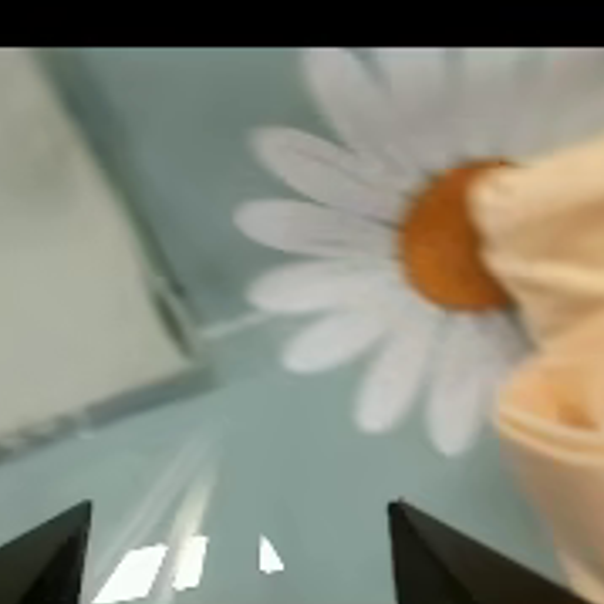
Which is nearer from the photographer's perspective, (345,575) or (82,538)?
(82,538)

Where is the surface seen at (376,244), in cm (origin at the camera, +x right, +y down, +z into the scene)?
(1.9, -1.4, 20.2)

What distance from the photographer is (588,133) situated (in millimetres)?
181

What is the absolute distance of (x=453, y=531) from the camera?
0.17m

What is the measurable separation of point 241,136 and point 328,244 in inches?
1.40

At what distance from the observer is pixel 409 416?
0.22 meters

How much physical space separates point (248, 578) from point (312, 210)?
0.13 metres

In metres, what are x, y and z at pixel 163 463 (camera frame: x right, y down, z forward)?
(-0.045, 0.053, 0.245)

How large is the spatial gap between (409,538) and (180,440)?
0.09 meters

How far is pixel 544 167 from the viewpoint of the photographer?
16.2 centimetres

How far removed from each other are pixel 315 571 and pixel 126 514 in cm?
6.7

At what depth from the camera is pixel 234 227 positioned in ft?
0.69

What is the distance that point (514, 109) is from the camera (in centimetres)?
18.3

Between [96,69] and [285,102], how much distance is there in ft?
0.17

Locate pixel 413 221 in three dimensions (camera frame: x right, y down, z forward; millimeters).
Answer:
(27, -20, 196)

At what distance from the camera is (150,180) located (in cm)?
21.1

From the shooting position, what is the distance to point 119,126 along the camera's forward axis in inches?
8.18

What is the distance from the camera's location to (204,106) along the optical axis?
20.0 cm

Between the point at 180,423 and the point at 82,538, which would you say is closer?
the point at 82,538

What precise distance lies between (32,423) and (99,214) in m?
0.08
